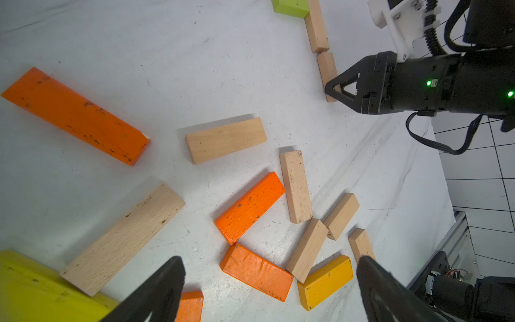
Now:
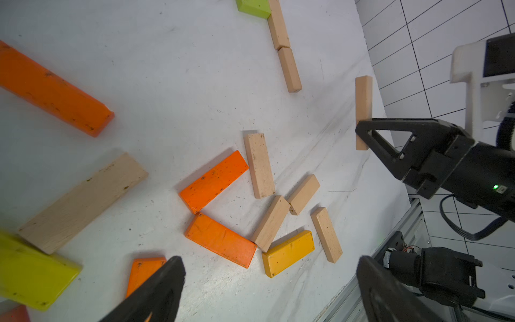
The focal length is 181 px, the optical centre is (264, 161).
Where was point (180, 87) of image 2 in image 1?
[214, 104]
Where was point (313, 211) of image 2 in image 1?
[350, 234]
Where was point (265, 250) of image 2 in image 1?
[303, 281]
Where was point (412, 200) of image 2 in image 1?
[456, 213]
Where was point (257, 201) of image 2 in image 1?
[293, 225]
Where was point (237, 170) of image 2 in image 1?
[274, 194]
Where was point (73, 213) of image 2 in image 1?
[113, 252]
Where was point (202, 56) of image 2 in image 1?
[237, 68]
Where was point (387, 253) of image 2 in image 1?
[430, 277]
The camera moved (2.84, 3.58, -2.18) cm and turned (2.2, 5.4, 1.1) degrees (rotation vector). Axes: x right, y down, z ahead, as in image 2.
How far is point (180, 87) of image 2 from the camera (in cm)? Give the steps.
In image 1: (214, 104)
Lens distortion: small
Without the rotation = (214, 104) rotated by (-2.2, -5.4, -1.1) degrees = (195, 111)
Parallax in y = 111 - 87 = 24 px
Pixels from centre = 111 - 161 = -50 px
Depth = (focal length * move down - pixels from centre * move ahead) / parallax = (181 * 3.58 - (-50) * (-2.18)) / 24 = (647.98 - 109) / 24 = 538.98 / 24 = 22.5 cm
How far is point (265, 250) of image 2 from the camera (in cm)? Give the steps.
In image 1: (303, 281)
Lens distortion: small, but non-square pixels can throw off triangulation
Depth by eye ≈ 24.9 cm
